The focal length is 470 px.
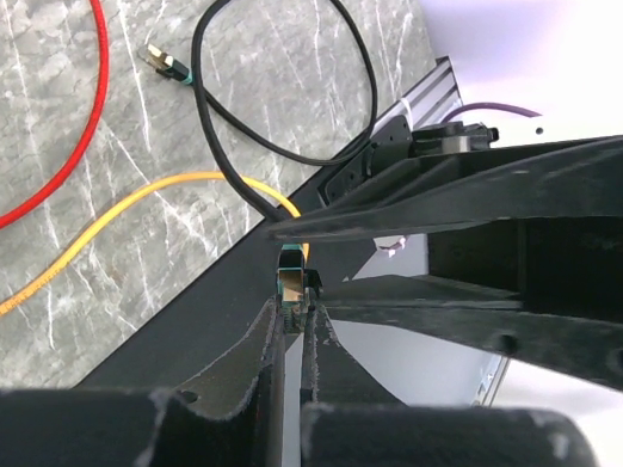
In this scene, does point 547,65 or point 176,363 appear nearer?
point 176,363

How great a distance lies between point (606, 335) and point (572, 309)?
1.2cm

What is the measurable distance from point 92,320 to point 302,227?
229 millimetres

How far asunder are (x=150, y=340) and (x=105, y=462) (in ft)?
1.12

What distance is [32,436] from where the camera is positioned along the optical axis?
3.1cm

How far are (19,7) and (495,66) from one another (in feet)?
2.04

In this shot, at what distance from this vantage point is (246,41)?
0.43 m

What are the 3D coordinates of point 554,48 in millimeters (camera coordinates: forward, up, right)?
(646, 255, 335)

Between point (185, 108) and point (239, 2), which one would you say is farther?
point (239, 2)

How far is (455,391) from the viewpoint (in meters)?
0.72

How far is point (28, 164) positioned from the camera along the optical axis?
295 mm

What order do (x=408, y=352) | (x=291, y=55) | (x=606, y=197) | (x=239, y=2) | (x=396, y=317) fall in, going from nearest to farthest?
1. (x=606, y=197)
2. (x=396, y=317)
3. (x=239, y=2)
4. (x=291, y=55)
5. (x=408, y=352)

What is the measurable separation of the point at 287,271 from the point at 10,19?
26.4cm

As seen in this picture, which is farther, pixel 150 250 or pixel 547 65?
pixel 547 65

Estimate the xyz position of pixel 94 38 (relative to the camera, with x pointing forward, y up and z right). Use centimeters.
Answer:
(33.1, 13.5, -15.0)

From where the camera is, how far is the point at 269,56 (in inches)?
17.86

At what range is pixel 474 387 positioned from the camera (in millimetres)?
780

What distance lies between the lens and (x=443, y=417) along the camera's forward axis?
0.105 ft

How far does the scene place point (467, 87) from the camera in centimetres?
75.0

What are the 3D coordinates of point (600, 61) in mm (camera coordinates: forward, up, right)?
(624, 229, 387)

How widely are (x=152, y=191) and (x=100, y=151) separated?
0.05 metres

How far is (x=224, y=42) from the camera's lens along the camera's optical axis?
16.34 inches

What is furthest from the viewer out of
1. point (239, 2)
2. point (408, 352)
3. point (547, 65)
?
point (547, 65)
